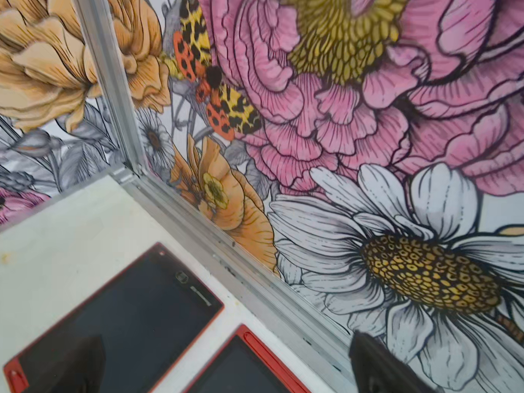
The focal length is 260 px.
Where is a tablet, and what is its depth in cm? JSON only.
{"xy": [154, 307], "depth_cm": 35.2}
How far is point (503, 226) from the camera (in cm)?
17.9
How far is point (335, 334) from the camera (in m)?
0.361
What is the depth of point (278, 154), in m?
0.294
